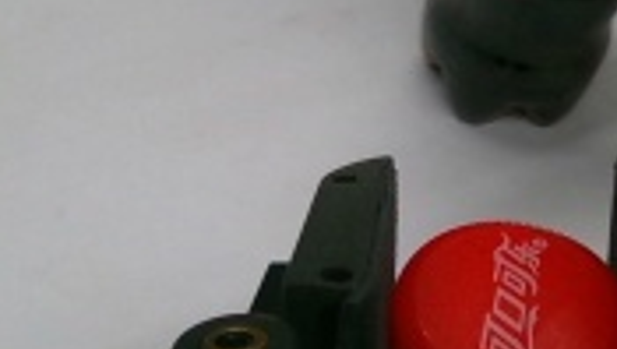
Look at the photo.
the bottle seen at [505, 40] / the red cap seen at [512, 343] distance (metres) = 0.16
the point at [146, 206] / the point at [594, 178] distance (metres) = 0.14
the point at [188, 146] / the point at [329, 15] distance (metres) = 0.07
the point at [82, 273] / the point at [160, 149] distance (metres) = 0.05
